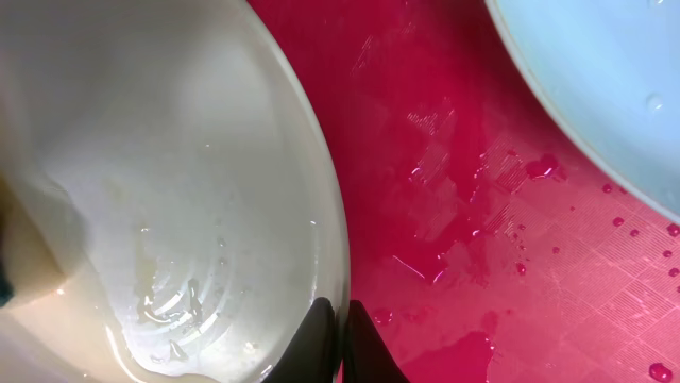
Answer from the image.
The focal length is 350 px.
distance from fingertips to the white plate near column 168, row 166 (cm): 6.8
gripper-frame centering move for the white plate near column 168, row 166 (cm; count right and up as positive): (-5.2, 3.4)
